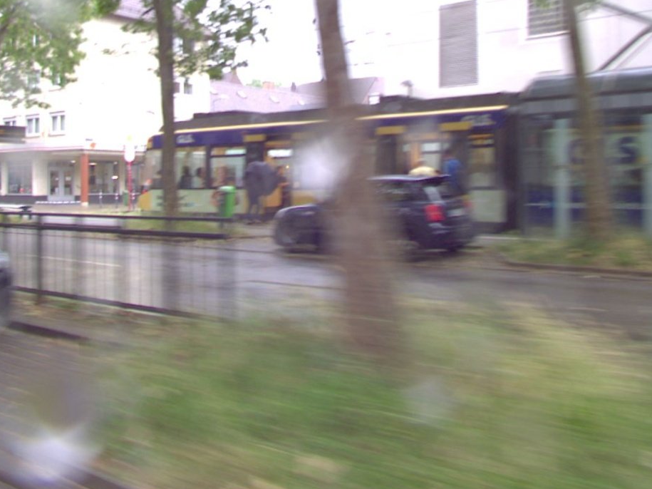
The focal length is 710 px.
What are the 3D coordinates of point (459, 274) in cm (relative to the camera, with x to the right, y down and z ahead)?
(198, 41, 1093)

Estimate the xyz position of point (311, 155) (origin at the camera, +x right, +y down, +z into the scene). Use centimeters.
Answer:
(-38, -221, 1790)

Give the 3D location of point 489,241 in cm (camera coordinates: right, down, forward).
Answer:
(311, -8, 1397)

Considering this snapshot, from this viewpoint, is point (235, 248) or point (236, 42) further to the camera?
point (236, 42)

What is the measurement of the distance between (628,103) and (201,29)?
10.2 meters

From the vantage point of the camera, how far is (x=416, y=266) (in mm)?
11832

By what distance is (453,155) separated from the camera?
46.6 ft

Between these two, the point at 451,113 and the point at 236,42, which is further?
the point at 236,42

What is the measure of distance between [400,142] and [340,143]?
61.6 inches

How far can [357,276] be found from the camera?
1053 centimetres

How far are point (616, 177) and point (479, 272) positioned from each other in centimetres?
248

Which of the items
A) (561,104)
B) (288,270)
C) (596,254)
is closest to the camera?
(596,254)

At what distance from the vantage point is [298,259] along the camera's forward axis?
43.3ft

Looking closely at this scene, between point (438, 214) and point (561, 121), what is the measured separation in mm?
2737

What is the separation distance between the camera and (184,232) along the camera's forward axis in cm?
1590

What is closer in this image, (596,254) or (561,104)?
(596,254)

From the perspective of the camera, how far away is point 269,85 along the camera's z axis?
7087cm

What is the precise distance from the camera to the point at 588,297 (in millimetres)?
10985

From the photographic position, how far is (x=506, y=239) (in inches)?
556

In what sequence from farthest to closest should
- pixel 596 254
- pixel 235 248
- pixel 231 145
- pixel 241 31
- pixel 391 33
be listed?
pixel 391 33
pixel 231 145
pixel 241 31
pixel 235 248
pixel 596 254

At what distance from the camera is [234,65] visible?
61.4 feet

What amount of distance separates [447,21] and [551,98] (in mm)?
12737

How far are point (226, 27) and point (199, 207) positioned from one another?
17.7 ft
